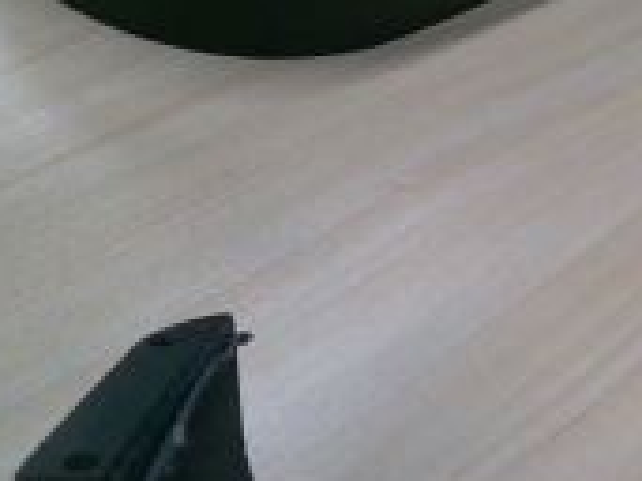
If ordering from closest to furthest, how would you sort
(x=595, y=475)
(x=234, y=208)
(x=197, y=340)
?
(x=197, y=340) → (x=595, y=475) → (x=234, y=208)

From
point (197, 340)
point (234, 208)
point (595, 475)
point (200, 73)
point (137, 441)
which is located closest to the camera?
point (137, 441)

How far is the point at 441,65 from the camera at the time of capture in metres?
0.216

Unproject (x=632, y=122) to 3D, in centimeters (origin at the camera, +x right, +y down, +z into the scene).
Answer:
(8.4, -3.2, 21.4)

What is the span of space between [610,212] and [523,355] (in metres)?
0.049

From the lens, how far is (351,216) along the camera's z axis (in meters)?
0.184

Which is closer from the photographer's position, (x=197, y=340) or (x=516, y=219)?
(x=197, y=340)

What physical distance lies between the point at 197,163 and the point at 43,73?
0.135 ft

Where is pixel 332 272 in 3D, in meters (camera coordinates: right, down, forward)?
(0.003, 0.007, 0.175)

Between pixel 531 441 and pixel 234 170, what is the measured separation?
87 millimetres

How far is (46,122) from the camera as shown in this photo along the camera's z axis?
0.188 meters

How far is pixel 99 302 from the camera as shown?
0.164 meters

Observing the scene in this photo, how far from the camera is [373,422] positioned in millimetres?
156

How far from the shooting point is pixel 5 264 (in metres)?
0.167

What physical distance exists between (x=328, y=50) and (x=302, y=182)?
0.041 m

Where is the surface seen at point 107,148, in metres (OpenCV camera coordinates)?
(-0.045, -0.019, 0.186)

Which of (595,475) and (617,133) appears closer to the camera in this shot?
(595,475)

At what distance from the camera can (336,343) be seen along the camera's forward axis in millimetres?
165

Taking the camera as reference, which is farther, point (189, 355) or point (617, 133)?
point (617, 133)

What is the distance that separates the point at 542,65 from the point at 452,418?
110 mm

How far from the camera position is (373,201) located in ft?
0.615

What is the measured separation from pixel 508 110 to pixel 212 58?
0.245ft

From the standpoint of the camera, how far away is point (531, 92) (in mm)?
215
